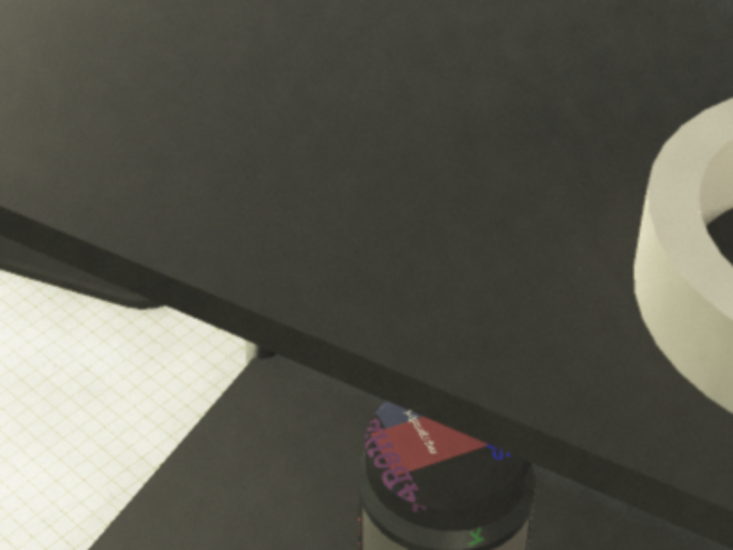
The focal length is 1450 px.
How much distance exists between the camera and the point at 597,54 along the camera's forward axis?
406 millimetres

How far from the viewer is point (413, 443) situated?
499 mm

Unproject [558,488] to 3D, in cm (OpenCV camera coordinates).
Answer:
(8.2, 9.1, 63.3)

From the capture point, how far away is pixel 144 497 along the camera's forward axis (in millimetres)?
627

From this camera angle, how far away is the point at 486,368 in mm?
318

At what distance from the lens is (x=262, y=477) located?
2.086 ft

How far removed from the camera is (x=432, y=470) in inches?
19.33

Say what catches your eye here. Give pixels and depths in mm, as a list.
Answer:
- jar (439, 547): 492 mm

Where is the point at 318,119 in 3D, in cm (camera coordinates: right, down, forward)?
(-1.3, -4.1, 38.4)

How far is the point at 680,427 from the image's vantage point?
30.7cm

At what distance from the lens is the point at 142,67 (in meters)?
0.402
